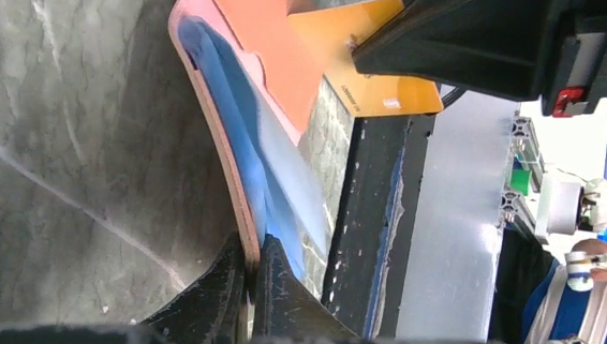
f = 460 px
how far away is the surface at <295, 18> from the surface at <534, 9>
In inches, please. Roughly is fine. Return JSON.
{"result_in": 4}
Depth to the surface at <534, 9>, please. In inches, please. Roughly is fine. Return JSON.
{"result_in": 7}
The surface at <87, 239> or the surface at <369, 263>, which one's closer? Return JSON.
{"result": "surface at <87, 239>"}
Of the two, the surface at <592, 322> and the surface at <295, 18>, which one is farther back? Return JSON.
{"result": "surface at <592, 322>"}
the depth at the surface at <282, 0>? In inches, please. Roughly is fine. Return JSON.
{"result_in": 8}
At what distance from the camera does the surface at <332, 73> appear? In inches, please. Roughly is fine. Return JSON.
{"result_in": 10}
